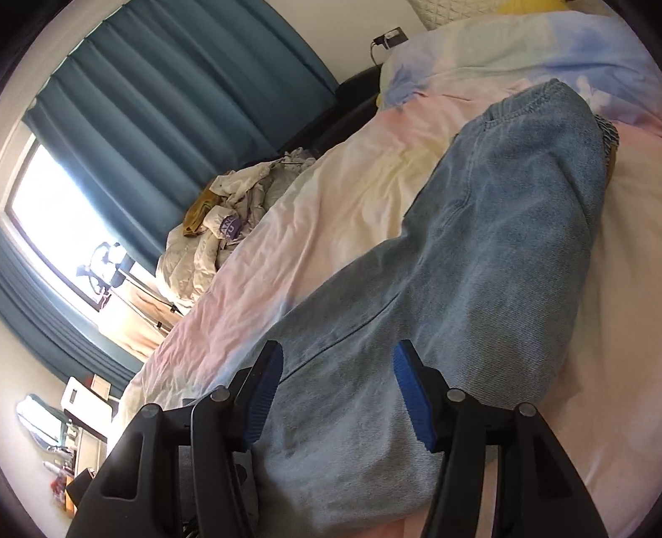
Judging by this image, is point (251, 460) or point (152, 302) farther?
point (152, 302)

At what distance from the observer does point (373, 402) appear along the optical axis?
0.602 ft

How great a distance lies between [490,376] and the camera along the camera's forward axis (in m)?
0.11

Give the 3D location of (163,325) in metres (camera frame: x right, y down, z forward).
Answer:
(-0.997, 0.329, 1.269)

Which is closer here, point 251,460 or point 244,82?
point 251,460

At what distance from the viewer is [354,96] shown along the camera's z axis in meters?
1.33

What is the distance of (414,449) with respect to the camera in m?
0.13

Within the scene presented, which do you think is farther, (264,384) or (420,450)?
(420,450)

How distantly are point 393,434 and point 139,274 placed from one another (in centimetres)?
169.5

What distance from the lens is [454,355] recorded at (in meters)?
0.14

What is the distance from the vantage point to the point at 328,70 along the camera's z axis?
4.649 feet

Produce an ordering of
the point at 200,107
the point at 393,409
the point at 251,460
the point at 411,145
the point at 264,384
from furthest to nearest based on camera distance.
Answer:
the point at 200,107
the point at 411,145
the point at 251,460
the point at 393,409
the point at 264,384

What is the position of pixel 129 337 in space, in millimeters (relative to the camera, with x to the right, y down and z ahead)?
(-1166, 379, 1103)

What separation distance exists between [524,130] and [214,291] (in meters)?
0.63

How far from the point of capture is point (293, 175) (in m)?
1.12

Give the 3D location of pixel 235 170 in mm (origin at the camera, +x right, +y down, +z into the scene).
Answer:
(-582, -608, 1419)

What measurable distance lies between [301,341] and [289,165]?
1.11 m

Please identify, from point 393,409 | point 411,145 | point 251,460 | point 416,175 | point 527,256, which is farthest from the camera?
point 411,145

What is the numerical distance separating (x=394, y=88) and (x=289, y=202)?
529 millimetres

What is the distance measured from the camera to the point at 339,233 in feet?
1.40

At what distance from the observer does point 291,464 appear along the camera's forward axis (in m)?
0.18

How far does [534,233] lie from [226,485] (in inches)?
7.24

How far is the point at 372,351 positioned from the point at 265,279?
0.937 feet
